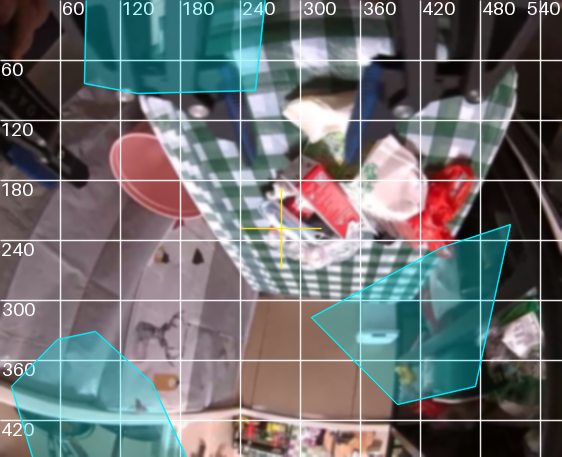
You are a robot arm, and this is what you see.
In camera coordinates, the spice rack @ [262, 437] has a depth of 54.5 inches.
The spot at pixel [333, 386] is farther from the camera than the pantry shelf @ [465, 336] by 28.0 inches.
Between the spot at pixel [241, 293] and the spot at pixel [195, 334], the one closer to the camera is the spot at pixel [195, 334].
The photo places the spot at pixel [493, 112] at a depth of 7.4 inches.
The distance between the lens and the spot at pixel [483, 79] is 1.9 inches.
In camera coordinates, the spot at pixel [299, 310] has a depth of 57.1 inches.
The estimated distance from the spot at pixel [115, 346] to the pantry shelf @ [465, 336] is 33.3 inches.
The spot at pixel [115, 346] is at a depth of 19.6 inches.
